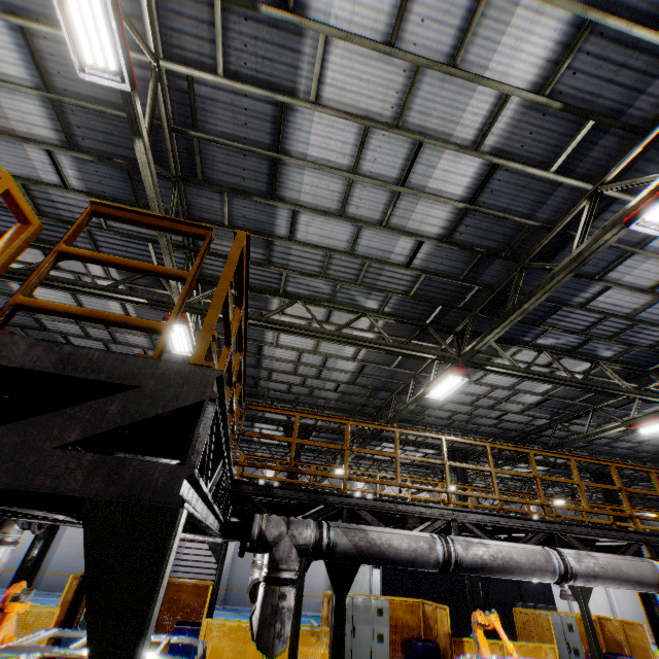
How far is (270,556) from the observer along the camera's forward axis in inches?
180

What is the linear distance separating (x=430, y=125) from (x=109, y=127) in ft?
18.3

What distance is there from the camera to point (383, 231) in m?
7.18

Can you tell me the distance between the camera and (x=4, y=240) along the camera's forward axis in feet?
7.74

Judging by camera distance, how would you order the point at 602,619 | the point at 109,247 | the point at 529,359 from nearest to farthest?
1. the point at 109,247
2. the point at 529,359
3. the point at 602,619

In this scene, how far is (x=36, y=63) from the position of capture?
507 cm

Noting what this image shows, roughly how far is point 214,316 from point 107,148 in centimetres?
603

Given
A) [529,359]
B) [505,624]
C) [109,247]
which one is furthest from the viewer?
[505,624]

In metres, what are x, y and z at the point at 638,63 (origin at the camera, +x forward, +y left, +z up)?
(4.55, -4.27, 3.67)

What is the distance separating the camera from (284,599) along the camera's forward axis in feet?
14.1

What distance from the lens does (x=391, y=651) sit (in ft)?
39.4

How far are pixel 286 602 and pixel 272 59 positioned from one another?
24.8 ft

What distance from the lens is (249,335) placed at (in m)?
11.1

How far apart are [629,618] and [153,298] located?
141ft

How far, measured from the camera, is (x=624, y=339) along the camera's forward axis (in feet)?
31.4

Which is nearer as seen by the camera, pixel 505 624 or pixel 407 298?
pixel 407 298

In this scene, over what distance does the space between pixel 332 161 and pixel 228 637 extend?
43.2 ft

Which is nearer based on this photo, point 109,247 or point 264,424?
point 109,247

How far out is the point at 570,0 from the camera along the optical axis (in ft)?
13.5

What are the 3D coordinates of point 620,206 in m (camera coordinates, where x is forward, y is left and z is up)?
(6.27, -5.53, 2.34)

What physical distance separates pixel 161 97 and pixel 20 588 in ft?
33.0

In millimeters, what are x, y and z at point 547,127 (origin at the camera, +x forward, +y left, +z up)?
(5277, -3488, 3241)

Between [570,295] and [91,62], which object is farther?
[570,295]
